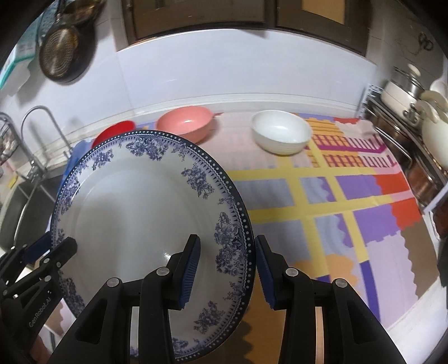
Q1. Tell me the distance from the viewpoint to the desk @ 363,266. Give it in cm. Tell me briefly.
A1. Estimated at 18.3 centimetres.

Q2. what is distance between point 124,134 and the desk @ 363,266
Give it in cm. Tell me briefly.
A2. About 35.3 centimetres, straight-line.

Q3. how far point 83,182 from point 268,249
Give it in cm. Answer in a sentence.
A3. It's about 18.5 centimetres.

